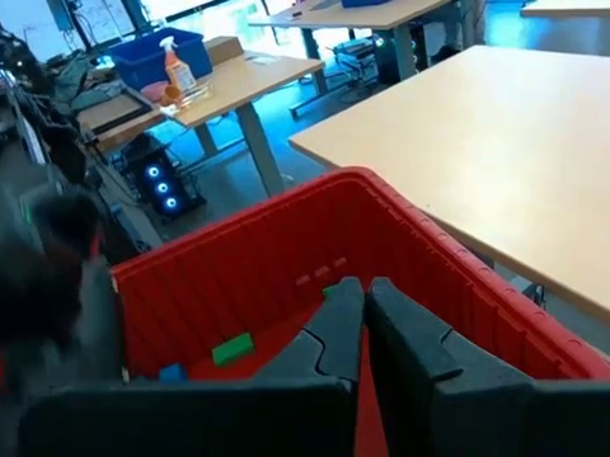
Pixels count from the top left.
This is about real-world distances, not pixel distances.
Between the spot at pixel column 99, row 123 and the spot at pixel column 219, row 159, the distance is 48.9 inches.
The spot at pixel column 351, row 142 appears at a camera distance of 40.0 inches.
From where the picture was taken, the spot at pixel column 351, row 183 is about 21.3 inches away.
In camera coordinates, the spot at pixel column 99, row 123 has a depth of 82.7 inches.
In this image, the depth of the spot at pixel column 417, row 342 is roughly 2.7 inches.
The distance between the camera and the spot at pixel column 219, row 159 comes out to 129.6 inches.
